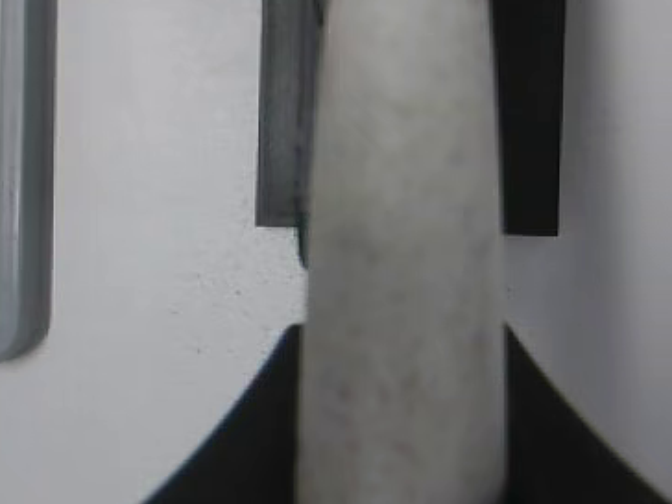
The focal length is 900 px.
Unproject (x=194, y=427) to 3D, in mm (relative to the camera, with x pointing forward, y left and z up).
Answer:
(247, 37, -46)

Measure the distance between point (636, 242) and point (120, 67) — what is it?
0.142m

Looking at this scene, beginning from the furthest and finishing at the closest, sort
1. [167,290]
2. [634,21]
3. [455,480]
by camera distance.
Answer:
1. [167,290]
2. [634,21]
3. [455,480]

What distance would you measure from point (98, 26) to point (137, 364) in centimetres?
8.9

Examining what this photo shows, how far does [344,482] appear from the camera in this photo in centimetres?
8.5

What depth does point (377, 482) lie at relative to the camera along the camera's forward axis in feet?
0.275

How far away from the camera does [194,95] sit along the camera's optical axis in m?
0.240

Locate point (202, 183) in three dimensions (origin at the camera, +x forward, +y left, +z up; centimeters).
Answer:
(24.1, 3.5, 1.8)

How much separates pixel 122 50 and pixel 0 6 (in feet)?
0.103

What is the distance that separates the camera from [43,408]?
0.251 metres

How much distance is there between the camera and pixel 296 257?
24.1 centimetres

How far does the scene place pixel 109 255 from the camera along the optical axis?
0.246m

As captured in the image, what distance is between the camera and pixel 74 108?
0.799ft

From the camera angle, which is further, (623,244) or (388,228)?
(623,244)

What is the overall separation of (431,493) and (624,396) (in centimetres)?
16.4

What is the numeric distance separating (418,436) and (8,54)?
19.2 cm

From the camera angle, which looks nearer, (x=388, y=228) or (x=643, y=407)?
(x=388, y=228)

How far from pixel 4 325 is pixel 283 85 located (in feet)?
0.310

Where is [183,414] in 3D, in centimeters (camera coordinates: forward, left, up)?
(24.7, 4.0, -4.3)

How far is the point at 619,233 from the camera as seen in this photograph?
0.229 meters

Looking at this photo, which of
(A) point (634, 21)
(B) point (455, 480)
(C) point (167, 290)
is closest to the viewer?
(B) point (455, 480)

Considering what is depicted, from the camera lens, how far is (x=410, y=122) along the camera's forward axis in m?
0.085

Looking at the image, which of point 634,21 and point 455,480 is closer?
point 455,480
